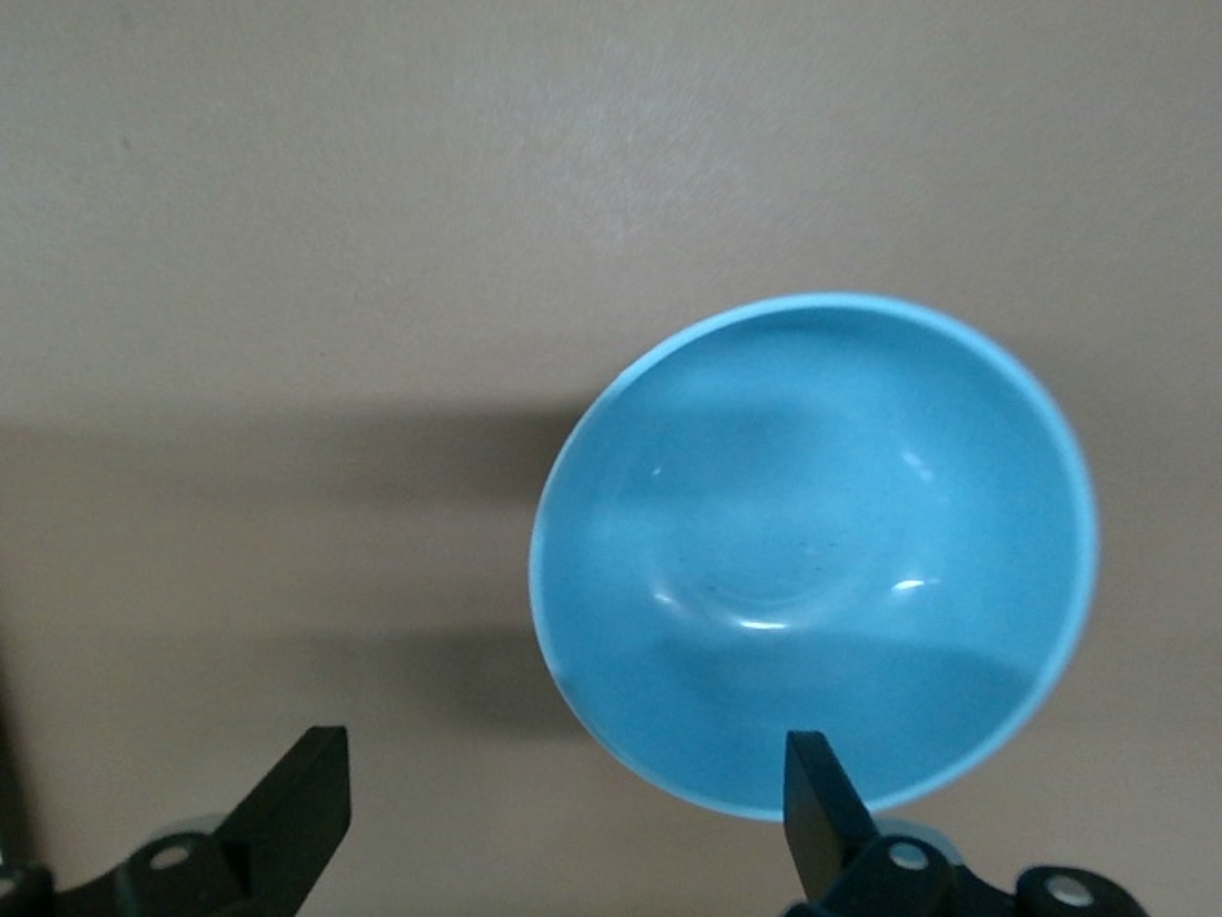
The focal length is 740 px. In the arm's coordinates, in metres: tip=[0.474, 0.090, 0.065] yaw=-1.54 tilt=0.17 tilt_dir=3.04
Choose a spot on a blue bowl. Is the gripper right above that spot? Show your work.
Blue bowl: at (816, 520)
Going straight down, the gripper lands at: (578, 691)
Offset right in the picture ≈ 0.068 m
Offset up in the picture ≈ 0.030 m
Picture right, in the arm's axes = (cos(yaw), sin(yaw)) = (cos(-1.54), sin(-1.54)) = (0.031, -1.000)
Picture up, in the arm's axes = (-sin(yaw), cos(yaw)) = (1.000, 0.031)
Move = offset right × picture right + offset up × picture up = 0.068 × (0.031, -1.000) + 0.030 × (1.000, 0.031) = (0.032, -0.067) m
Goal = tip + move = (0.474, 0.090) + (0.032, -0.067) = (0.506, 0.023) m
Length of the move = √(0.032² + (-0.067)²) = 0.074 m
Lined up (within 0.02 m)? 0.074 ≥ 0.02, so no
